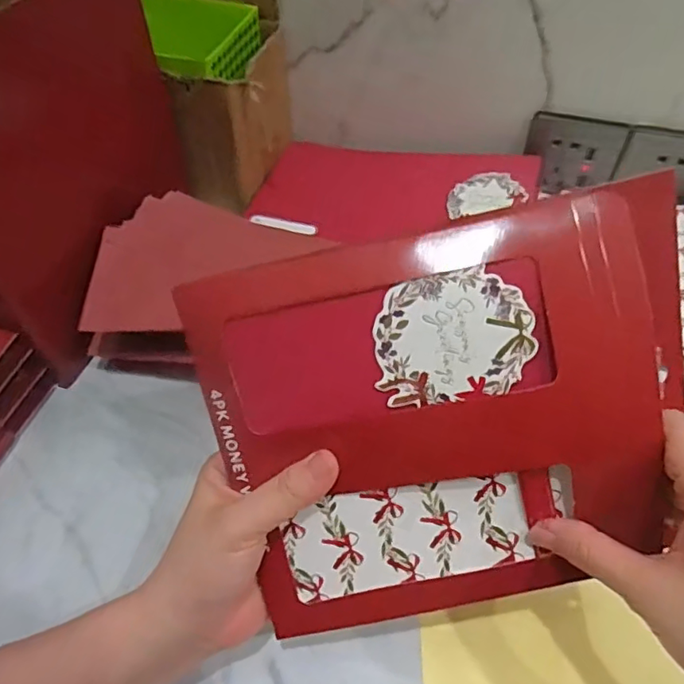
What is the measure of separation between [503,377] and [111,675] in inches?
9.03

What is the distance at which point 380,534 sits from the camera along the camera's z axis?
0.941ft

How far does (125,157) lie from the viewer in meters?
0.483

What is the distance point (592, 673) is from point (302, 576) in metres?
0.188

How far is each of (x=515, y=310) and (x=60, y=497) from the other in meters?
0.335

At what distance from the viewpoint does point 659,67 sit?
493 mm

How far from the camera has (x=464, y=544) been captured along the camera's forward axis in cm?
28.9

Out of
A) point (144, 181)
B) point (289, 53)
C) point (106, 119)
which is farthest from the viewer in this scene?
point (289, 53)

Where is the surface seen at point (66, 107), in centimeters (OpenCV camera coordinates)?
(-19.4, -16.3, 40.7)

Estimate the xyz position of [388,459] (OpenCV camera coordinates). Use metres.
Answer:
(0.023, 0.058, 0.276)

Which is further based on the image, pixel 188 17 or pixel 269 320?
pixel 188 17

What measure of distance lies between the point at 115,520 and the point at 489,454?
267 mm

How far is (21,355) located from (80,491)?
0.109 metres

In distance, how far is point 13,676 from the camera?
0.265 meters

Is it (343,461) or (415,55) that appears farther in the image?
(415,55)

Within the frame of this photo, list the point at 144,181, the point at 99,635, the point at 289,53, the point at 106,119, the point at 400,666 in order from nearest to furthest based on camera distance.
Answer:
1. the point at 99,635
2. the point at 400,666
3. the point at 106,119
4. the point at 144,181
5. the point at 289,53

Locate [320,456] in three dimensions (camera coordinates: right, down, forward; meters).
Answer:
(-0.010, 0.055, 0.266)

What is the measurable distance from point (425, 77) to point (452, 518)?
442mm

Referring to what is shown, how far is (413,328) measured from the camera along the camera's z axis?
0.850ft

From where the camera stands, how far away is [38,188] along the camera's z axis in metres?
0.404

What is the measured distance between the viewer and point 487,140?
0.589m

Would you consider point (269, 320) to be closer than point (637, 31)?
Yes

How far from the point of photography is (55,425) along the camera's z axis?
434mm
